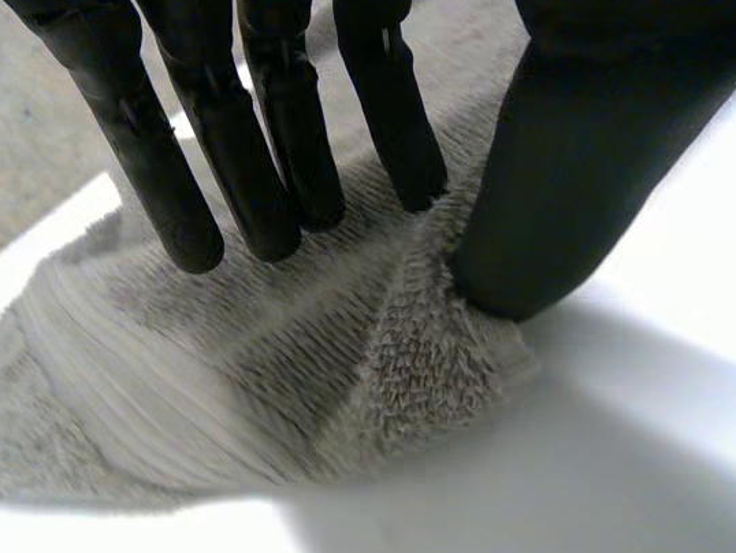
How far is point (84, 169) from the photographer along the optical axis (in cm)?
65.2

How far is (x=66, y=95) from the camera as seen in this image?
62.2 centimetres

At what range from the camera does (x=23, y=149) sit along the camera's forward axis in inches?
24.18

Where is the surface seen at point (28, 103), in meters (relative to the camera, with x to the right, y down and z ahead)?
(-0.389, -0.198, 0.605)

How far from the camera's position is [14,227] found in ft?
2.061

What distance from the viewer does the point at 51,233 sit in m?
0.593

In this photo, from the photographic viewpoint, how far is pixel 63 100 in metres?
0.623

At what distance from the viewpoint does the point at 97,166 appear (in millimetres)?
659

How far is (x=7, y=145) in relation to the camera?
605 mm

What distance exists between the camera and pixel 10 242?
2.061ft
